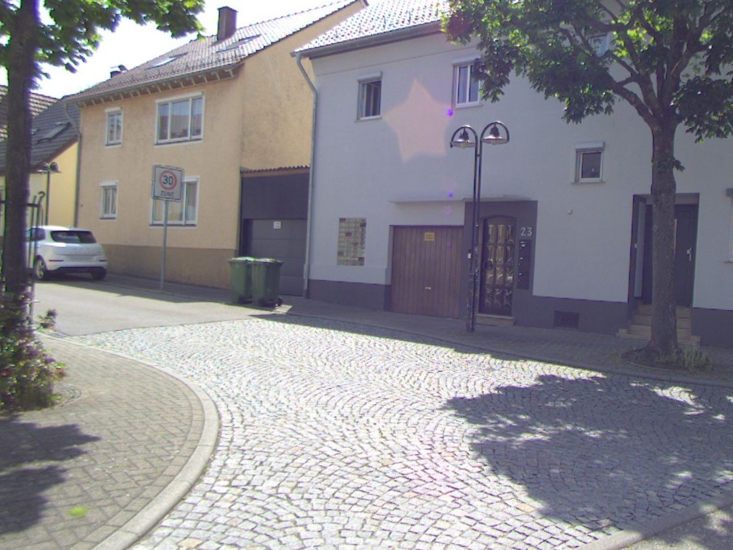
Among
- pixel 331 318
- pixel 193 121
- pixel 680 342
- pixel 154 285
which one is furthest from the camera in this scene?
pixel 193 121

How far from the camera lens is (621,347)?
372 inches

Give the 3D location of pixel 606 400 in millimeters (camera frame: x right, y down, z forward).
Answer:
(2631, 1325, 6916)

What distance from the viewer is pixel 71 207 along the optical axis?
27065 millimetres

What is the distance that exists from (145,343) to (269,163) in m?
12.2

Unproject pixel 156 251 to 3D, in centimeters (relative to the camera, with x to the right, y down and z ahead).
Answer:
(-693, -77, 2306)

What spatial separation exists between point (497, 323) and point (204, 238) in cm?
1152

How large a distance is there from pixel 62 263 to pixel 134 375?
1446cm

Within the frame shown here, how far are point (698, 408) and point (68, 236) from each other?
62.1ft

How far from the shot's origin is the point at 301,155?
2239 centimetres

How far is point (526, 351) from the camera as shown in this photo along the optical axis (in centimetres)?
958

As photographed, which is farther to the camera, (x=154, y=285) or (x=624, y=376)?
(x=154, y=285)

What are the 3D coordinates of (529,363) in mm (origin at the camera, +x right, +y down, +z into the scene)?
(2273, 1179, 8919)

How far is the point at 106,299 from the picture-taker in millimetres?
15180

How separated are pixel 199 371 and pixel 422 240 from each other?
8477 mm

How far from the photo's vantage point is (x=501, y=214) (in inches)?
564

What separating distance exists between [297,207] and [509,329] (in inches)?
327

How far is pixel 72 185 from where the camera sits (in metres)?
27.0

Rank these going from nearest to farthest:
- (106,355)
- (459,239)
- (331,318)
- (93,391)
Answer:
1. (93,391)
2. (106,355)
3. (331,318)
4. (459,239)

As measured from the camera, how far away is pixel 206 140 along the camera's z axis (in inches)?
846

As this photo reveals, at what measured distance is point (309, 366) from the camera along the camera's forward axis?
8.51m

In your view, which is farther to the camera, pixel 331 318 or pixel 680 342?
pixel 331 318

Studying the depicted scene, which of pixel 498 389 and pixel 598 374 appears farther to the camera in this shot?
pixel 598 374
